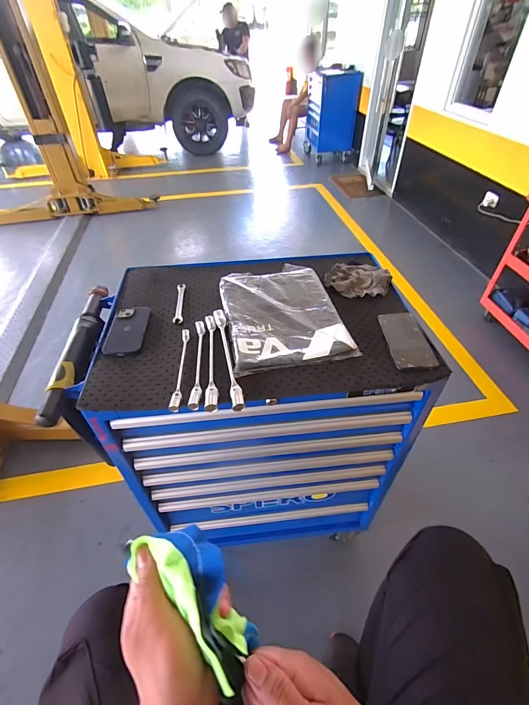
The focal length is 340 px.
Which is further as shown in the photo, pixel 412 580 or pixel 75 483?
pixel 75 483

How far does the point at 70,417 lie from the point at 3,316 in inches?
83.15

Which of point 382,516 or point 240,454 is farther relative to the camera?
point 382,516

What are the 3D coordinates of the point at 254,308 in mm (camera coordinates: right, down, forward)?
(-23, -99, 766)

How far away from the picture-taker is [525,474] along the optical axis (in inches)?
59.99

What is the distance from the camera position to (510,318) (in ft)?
6.764

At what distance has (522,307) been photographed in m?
2.001

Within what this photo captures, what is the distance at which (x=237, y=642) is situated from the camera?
255 mm

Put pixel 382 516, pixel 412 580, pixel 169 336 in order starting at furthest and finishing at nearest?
pixel 382 516, pixel 169 336, pixel 412 580

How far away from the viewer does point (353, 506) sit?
3.460 feet

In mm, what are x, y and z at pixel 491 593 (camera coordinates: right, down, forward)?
(312, 332, 473)

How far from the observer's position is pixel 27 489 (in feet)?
4.766

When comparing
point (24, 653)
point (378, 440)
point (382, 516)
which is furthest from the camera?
point (382, 516)

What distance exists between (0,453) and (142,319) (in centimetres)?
139.0

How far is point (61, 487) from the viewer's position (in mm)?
1426

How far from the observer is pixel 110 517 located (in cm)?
142.6

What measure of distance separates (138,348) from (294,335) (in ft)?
1.052

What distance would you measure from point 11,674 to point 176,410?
1.238m

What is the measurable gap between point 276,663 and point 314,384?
1.367 feet

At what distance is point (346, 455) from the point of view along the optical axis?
2.962 ft

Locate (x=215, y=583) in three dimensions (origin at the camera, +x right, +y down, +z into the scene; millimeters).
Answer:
(-39, 184, 274)

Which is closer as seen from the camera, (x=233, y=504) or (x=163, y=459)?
(x=163, y=459)

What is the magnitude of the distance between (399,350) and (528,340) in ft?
5.808
